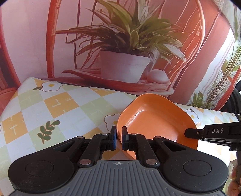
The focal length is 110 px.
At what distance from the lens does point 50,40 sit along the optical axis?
192 millimetres

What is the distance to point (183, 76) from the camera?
0.356m

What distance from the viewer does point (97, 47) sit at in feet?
0.794

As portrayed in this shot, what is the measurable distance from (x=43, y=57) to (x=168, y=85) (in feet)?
1.329

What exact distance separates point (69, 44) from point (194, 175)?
29.0cm

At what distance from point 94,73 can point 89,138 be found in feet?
0.625

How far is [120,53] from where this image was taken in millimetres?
265

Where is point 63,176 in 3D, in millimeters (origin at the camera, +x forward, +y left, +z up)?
(43, 28, -38)

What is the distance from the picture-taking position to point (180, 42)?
0.247 meters

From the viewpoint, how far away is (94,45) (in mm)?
238

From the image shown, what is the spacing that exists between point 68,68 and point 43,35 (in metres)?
0.116

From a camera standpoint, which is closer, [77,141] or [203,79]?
[77,141]

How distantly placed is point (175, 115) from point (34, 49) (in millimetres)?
355

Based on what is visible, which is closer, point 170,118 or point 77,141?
point 77,141

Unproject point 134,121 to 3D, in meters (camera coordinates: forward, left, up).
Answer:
(0.199, -0.029, -0.036)

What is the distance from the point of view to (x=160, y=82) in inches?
14.31

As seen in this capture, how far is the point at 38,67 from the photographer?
0.241m

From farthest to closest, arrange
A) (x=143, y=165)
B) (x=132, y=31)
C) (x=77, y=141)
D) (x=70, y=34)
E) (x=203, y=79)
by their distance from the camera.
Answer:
(x=203, y=79)
(x=132, y=31)
(x=70, y=34)
(x=77, y=141)
(x=143, y=165)

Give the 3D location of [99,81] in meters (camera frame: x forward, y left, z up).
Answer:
(0.318, 0.054, 0.058)

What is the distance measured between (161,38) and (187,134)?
231 mm

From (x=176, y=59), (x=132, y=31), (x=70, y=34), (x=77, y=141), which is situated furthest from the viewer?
(x=176, y=59)

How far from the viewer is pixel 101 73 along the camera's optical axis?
0.305 m
